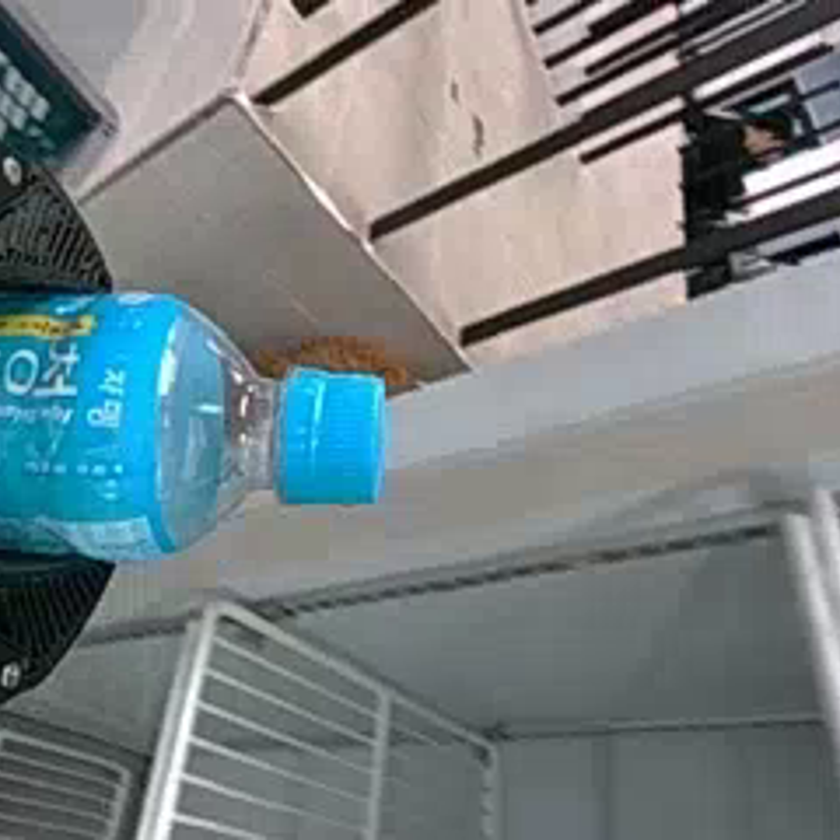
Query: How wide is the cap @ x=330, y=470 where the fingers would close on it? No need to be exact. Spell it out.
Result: twenty-three millimetres
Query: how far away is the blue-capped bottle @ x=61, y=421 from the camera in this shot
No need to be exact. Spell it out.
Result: one hundred fifty-eight millimetres
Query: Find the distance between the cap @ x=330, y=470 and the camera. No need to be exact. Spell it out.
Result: one hundred seventy-two millimetres
